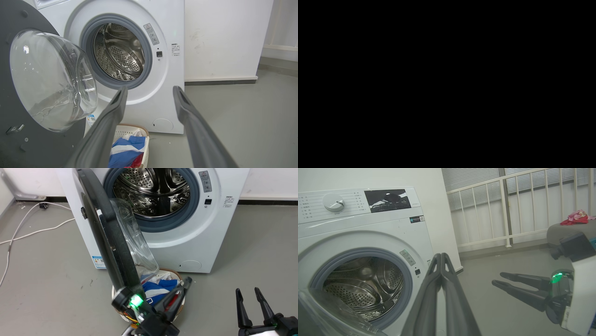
Quick one: the surface at (x=48, y=12) nearer the lens than the white basket at (x=124, y=134)? yes
how far between the surface at (x=205, y=161) and the white basket at (x=124, y=134)
Reply in plain English. Close to 0.637 meters.
Please determine how far apart the surface at (x=97, y=13) and the surface at (x=234, y=80) are. Reply in plain English. I'd say 1.162 meters.
